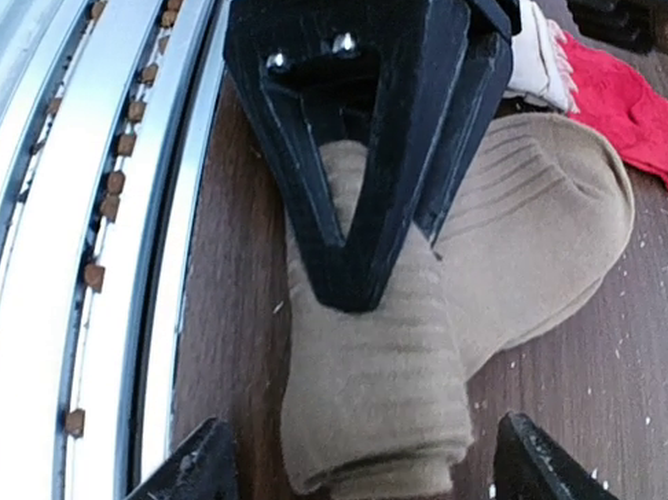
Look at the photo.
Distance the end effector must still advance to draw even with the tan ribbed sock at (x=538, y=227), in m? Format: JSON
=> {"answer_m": 0.09}
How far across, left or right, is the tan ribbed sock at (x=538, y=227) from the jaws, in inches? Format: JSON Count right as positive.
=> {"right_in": 3}
